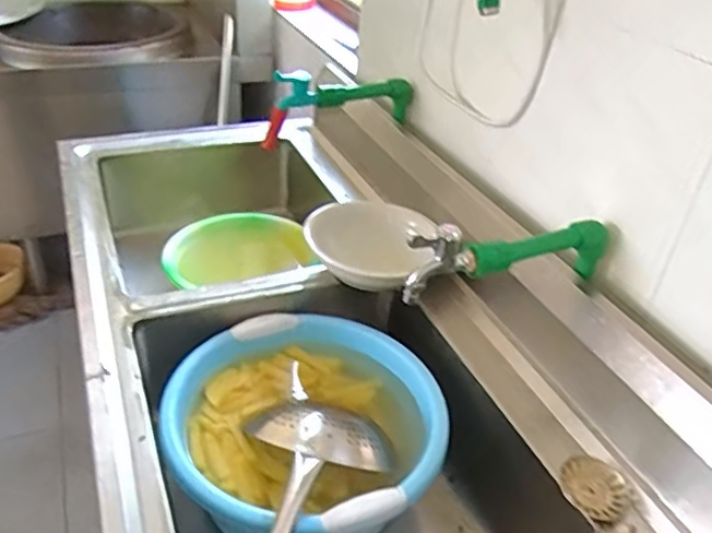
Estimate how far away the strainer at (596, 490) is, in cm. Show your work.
Opposite edges: (565, 460), (625, 516)
Real size ~ 8.9 cm
Apparent size = sqrt((625 - 565)**2 + (516 - 460)**2) = 82 px
Focal length ~ 650 px
Distance from the camera = focal length * real size / apparent size = 650 * 8.9 / 82 = 70.5 cm
